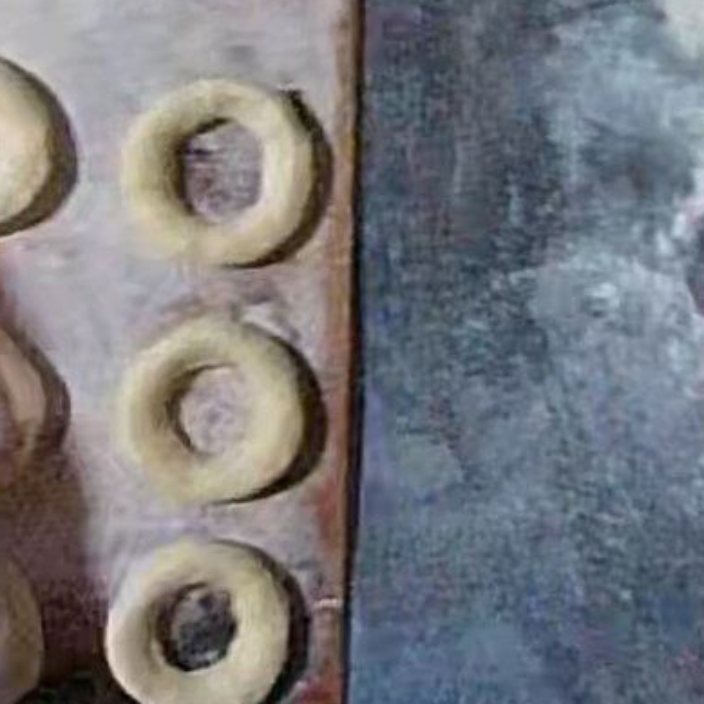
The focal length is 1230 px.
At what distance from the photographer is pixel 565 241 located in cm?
51.9

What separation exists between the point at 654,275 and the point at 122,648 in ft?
0.883

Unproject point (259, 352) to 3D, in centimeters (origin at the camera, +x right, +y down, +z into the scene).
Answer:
(-3.7, 0.0, 49.0)

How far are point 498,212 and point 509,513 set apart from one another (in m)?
0.128

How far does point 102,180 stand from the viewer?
48.9cm

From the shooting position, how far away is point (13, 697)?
19.65 inches

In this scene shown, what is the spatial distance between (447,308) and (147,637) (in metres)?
0.182

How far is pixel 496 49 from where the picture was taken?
1.673ft

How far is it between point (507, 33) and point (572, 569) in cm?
22.9

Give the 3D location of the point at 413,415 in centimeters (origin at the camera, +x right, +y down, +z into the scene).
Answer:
(2.6, 2.7, 51.9)

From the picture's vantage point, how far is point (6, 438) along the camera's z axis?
1.590 feet

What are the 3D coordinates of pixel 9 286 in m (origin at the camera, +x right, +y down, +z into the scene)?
(-0.135, -0.026, 0.484)

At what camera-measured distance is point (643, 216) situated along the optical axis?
521mm

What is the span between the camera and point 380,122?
506 millimetres

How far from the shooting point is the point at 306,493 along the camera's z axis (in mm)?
511

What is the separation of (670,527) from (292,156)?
22.7 cm

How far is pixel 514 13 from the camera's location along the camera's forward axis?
20.09 inches

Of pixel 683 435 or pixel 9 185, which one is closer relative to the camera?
pixel 9 185

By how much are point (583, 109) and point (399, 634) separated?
234 mm
